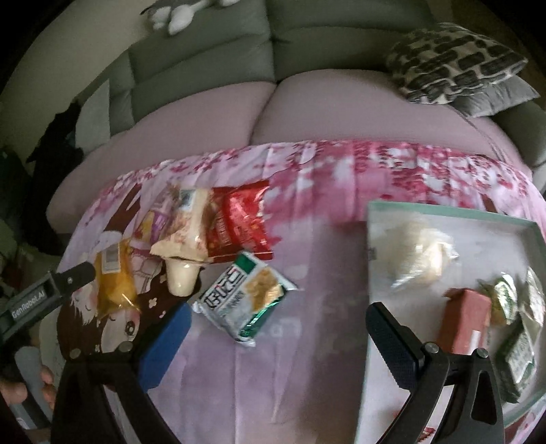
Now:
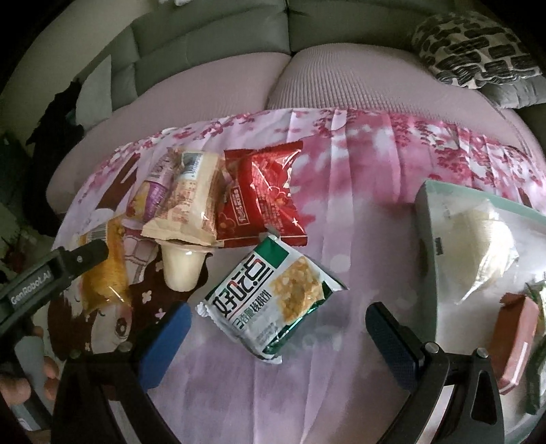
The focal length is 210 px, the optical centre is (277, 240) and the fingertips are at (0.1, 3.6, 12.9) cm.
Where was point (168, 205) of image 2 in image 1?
[170, 230]
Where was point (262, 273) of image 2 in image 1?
[239, 279]
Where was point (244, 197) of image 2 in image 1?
[227, 225]
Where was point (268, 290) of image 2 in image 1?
[243, 290]
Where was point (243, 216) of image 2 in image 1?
[226, 238]
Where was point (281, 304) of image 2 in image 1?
[252, 299]
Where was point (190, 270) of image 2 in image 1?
[188, 280]
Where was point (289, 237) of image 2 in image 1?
[260, 253]
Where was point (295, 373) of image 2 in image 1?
[265, 354]
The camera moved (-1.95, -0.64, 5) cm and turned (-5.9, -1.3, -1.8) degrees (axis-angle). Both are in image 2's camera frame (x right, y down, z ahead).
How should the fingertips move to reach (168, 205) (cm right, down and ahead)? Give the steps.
Same point in image 1: (170, 230)
Lens distortion: too large to triangulate
Estimated depth ≈ 14.4 cm
Right of the camera ≈ -8.3 cm
Down from the camera ≈ -2.7 cm
Offset = (right, down, depth) - fingertips = (-8.3, -2.7, 14.4) - (0.1, 3.6, 12.9) = (-8.4, -6.3, 1.5) cm
Between the fingers? no
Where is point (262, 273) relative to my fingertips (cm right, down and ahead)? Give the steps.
Same point in image 1: (239, 279)
Lens distortion: too large to triangulate
Estimated depth ≈ 12.1 cm
Right of the camera = (x - centre x) · depth / focal length = (262 - 277) · 12.1 / 210 = -0.9 cm
Down from the camera = (y - centre y) · depth / focal length = (273 - 240) · 12.1 / 210 = 1.9 cm
Offset = (right, down, depth) - fingertips = (-0.9, 1.9, 12.1) - (0.1, 3.6, 12.9) = (-1.0, -1.7, -0.8) cm
Between the fingers? no
